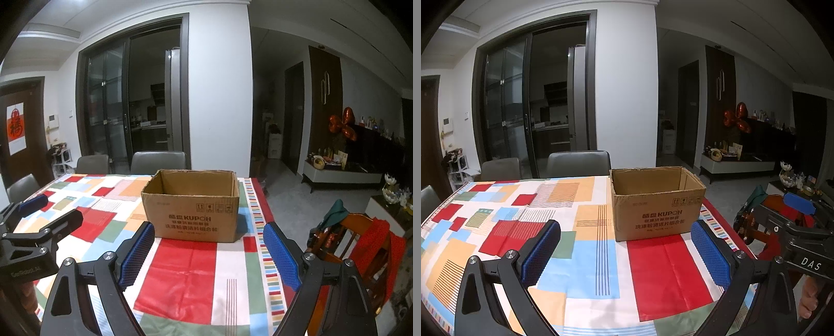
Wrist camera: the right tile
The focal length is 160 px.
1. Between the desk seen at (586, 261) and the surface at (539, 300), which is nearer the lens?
the surface at (539, 300)
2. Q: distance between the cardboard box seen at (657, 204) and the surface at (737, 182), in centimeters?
274.8 cm
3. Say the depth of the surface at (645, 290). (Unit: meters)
0.268 m
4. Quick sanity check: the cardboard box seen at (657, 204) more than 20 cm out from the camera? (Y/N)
Y
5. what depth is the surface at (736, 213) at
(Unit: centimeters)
156.3 cm
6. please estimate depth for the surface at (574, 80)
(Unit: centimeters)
140.7 cm
